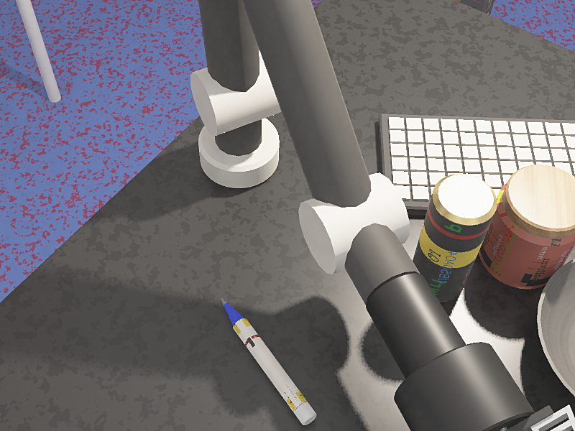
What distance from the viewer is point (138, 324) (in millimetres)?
687

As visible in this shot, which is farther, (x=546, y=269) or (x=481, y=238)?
(x=546, y=269)

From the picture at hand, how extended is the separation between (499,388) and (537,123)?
0.408 metres

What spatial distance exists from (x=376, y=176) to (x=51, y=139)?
4.198ft

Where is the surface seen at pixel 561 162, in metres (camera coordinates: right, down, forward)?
(0.290, -0.056, 0.793)

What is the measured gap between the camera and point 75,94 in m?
1.815

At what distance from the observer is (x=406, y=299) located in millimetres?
553

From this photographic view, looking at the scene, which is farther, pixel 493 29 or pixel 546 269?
pixel 493 29

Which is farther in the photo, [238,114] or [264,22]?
[238,114]

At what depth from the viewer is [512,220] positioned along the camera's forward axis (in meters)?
0.656

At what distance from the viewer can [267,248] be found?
0.739 meters

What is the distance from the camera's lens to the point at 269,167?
773 mm

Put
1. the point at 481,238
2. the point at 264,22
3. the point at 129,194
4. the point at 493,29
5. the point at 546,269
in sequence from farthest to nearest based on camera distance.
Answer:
the point at 493,29
the point at 129,194
the point at 546,269
the point at 481,238
the point at 264,22

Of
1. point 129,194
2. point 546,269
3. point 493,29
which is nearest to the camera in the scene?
point 546,269

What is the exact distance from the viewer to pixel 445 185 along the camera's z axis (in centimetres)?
61.9

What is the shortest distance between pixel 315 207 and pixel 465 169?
0.826 feet

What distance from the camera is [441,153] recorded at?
793 millimetres

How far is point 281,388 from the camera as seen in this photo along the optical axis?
641mm

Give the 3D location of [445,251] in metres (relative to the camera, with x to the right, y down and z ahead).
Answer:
(0.135, 0.031, 0.636)

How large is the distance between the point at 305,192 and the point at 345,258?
0.643ft

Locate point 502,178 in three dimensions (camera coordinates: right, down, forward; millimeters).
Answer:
(223, -38, 778)

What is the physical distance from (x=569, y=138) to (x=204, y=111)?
1.294 feet

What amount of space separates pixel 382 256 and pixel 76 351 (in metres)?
0.292
